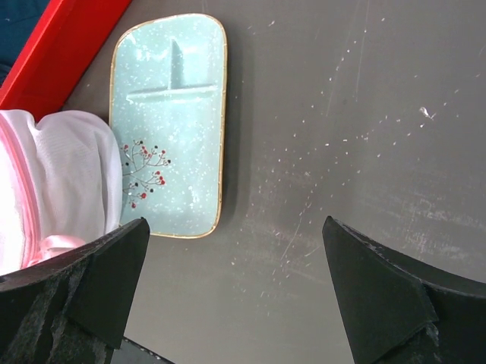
Would lining up on the tray @ 168,91 mean heading right? No.
Would lining up on the laundry bag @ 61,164 mean heading right? No.
Would lining up on the pink zipper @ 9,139 mean heading right? No.
